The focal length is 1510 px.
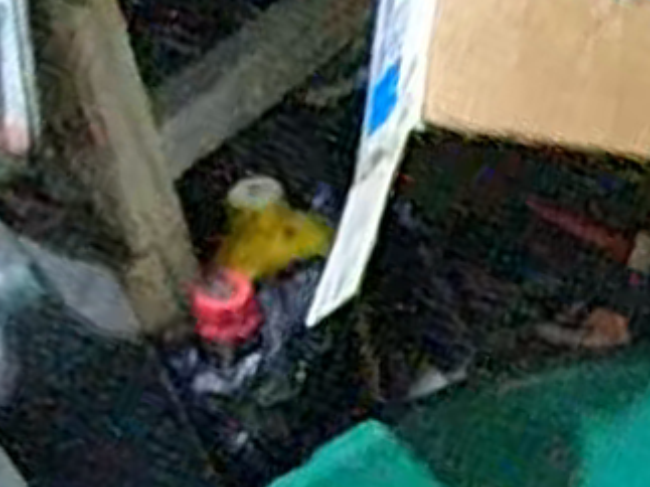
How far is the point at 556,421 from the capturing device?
1.012 metres

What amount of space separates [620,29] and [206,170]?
37.0 centimetres

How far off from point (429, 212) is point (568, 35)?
8.90 inches

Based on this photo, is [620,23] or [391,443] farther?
[391,443]

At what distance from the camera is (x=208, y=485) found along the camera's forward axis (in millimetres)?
984

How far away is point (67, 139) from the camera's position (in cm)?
90.2

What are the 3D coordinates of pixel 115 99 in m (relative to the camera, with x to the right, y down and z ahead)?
(-0.122, -0.085, 0.934)

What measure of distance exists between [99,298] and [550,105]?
0.983ft

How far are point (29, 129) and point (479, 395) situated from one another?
358 mm

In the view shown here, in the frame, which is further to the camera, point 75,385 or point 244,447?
point 244,447

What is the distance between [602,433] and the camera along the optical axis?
3.251 ft

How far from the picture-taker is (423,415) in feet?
3.415

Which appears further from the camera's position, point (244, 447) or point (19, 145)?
point (244, 447)

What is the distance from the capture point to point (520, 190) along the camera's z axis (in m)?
1.020

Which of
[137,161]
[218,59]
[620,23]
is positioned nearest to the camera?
[620,23]

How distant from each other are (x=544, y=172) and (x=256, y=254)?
0.204 m

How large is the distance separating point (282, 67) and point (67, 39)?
265 millimetres

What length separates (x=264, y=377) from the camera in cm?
100.1

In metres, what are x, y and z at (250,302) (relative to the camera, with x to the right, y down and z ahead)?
(-0.047, 0.039, 0.990)

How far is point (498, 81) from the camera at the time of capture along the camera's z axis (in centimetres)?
81.4

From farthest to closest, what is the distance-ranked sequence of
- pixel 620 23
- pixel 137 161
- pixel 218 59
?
pixel 218 59
pixel 137 161
pixel 620 23

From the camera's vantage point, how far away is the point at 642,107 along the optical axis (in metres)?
0.820

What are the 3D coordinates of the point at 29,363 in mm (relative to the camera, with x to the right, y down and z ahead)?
(-161, 67, 863)
